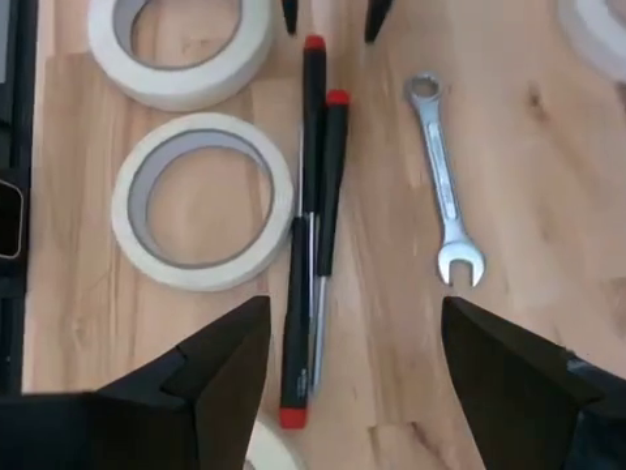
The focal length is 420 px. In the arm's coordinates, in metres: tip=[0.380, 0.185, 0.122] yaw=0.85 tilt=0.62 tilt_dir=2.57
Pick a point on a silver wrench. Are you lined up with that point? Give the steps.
Silver wrench: pixel (459, 250)
Spot straight below the gripper: (361, 328)
Error right in the picture ≈ 0.055 m
Error up in the picture ≈ 0.042 m
Picture right, in the arm's axes = (cos(yaw), sin(yaw)) = (cos(0.85), sin(0.85)) = (0.660, 0.751)
Picture up, in the arm's axes = (-sin(yaw), cos(yaw)) = (-0.751, 0.660)
Move = error right * picture right + error up * picture up = 0.055 * (0.660, 0.751) + 0.042 * (-0.751, 0.660) = (0.005, 0.069) m
New position = tip + move = (0.380, 0.185) + (0.005, 0.069) = (0.385, 0.254) m
Length of the move = sqrt(0.005^2 + 0.069^2) = 0.069 m
Lined up (within 0.02 m)? 0.069 >= 0.02, so no
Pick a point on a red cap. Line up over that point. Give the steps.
Red cap: pixel (294, 415)
Spot straight below the gripper: (361, 328)
Error right in the picture ≈ -0.033 m
Error up in the picture ≈ -0.042 m
Picture right, in the arm's axes = (cos(yaw), sin(yaw)) = (cos(0.85), sin(0.85)) = (0.660, 0.751)
Picture up, in the arm's axes = (-sin(yaw), cos(yaw)) = (-0.751, 0.660)
Move = error right * picture right + error up * picture up = -0.033 * (0.660, 0.751) + (-0.042) * (-0.751, 0.660) = (0.010, -0.053) m
New position = tip + move = (0.380, 0.185) + (0.010, -0.053) = (0.390, 0.132) m
Length of the move = sqrt(0.010^2 + (-0.053)^2) = 0.054 m
Lined up before moving (within 0.02 m)? 0.054 >= 0.02, so no
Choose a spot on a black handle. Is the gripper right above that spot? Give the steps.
Black handle: pixel (337, 97)
Spot straight below the gripper: (361, 328)
Error right in the picture ≈ -0.010 m
Error up in the picture ≈ 0.130 m
Picture right, in the arm's axes = (cos(yaw), sin(yaw)) = (cos(0.85), sin(0.85)) = (0.660, 0.751)
Picture up, in the arm's axes = (-sin(yaw), cos(yaw)) = (-0.751, 0.660)
Move = error right * picture right + error up * picture up = -0.010 * (0.660, 0.751) + 0.130 * (-0.751, 0.660) = (-0.104, 0.078) m
New position = tip + move = (0.380, 0.185) + (-0.104, 0.078) = (0.276, 0.263) m
Length of the move = sqrt((-0.104)^2 + 0.078^2) = 0.130 m
Lined up (within 0.02 m)? 0.130 >= 0.02, so no
